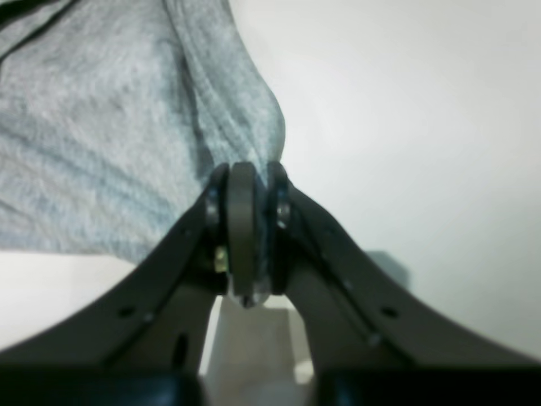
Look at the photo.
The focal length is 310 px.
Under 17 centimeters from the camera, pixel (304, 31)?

Yes.

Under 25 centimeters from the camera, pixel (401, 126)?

Yes.

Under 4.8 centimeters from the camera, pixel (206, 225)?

No.

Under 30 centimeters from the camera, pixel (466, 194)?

Yes.

